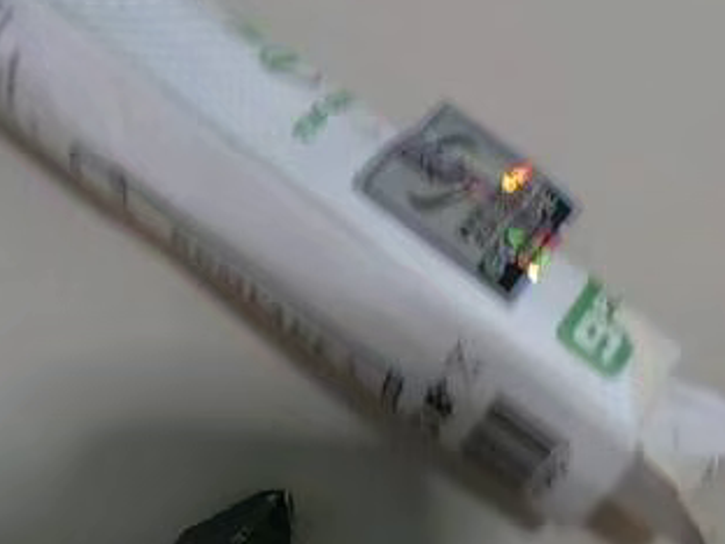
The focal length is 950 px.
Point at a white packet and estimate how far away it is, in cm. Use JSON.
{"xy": [393, 252], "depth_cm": 9.6}
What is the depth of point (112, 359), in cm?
10.8
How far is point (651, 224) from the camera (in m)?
0.127
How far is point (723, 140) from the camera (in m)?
0.136
